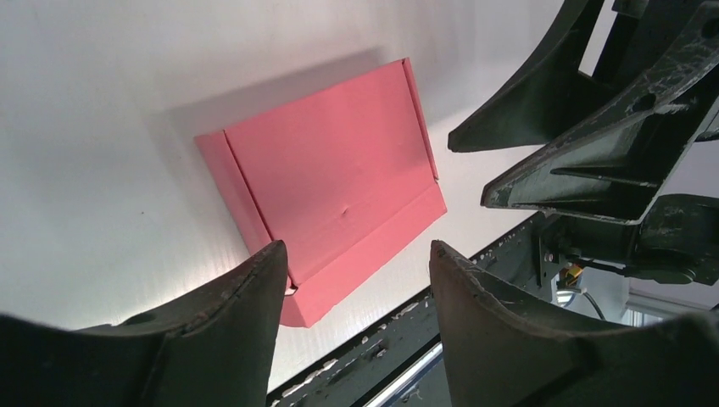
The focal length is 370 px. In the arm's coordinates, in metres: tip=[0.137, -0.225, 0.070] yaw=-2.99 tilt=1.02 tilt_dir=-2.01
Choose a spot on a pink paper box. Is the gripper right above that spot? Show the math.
Pink paper box: pixel (323, 170)
Spot straight below the gripper: (305, 236)
Offset right in the image ≈ 0.011 m
Offset up in the image ≈ 0.032 m
Image right, in the arm's axes = (cos(yaw), sin(yaw)) = (cos(-2.99), sin(-2.99)) = (-0.989, -0.151)
Image up, in the arm's axes = (-sin(yaw), cos(yaw)) = (0.151, -0.989)
Move = offset right × image right + offset up × image up = 0.011 × (-0.989, -0.151) + 0.032 × (0.151, -0.989) = (-0.006, -0.033) m
Goal = tip + move = (0.137, -0.225) + (-0.006, -0.033) = (0.131, -0.258) m
Length of the move = √((-0.006)² + (-0.033)²) = 0.034 m
Lined up (within 0.02 m)? 0.034 ≥ 0.02, so no
